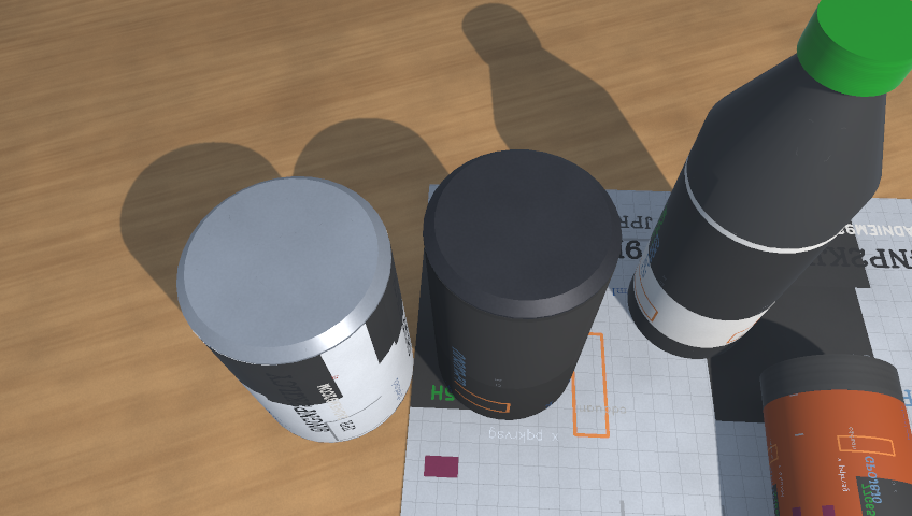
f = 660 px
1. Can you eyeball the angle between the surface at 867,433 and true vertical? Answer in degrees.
roughly 86°
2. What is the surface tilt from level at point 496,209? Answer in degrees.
roughly 0°
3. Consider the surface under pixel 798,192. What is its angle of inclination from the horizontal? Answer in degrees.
roughly 65°
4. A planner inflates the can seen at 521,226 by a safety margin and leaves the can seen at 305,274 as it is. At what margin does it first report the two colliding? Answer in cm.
roughly 1.2 cm
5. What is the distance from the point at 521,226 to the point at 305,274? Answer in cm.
roughly 7.4 cm
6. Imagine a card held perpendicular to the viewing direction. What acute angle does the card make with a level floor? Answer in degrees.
roughly 30°
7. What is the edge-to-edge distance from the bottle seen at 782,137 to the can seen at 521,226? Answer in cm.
roughly 3.4 cm
